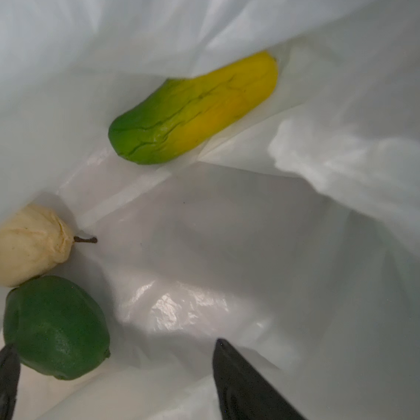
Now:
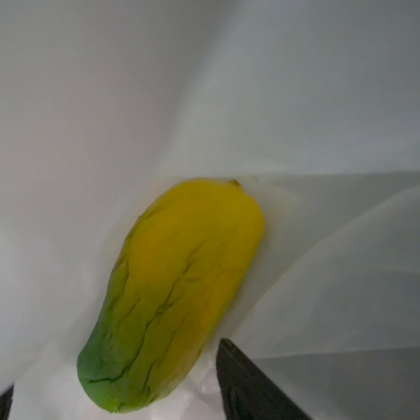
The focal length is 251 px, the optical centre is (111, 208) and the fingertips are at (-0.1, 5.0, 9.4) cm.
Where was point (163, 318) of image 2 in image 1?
[201, 100]
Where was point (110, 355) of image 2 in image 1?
[152, 113]
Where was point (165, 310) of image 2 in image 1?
[205, 96]
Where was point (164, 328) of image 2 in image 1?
[198, 106]
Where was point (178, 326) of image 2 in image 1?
[205, 109]
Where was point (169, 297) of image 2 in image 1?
[212, 90]
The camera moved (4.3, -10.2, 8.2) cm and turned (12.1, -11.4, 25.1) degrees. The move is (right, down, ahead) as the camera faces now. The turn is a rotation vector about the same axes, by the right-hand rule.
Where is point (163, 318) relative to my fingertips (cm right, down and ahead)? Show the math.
Same point in image 1: (201, 100)
Lens distortion: small, but non-square pixels can throw off triangulation
Estimated depth ≈ 10.8 cm
Right of the camera ≈ 2.2 cm
Down from the camera ≈ 4.4 cm
From the fingertips = (right, down, depth) - fingertips = (2.2, 4.4, 10.8) - (-0.1, 5.0, 9.4) = (2.3, -0.6, 1.4) cm
Between the fingers? maybe
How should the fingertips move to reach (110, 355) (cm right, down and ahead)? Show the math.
Same point in image 1: (152, 113)
Lens distortion: small, but non-square pixels can throw off triangulation
Estimated depth ≈ 12.0 cm
Right of the camera ≈ -0.1 cm
Down from the camera ≈ 6.6 cm
From the fingertips = (right, down, depth) - fingertips = (-0.1, 6.6, 12.0) - (-0.1, 5.0, 9.4) = (0.0, 1.6, 2.6) cm
Between the fingers? no
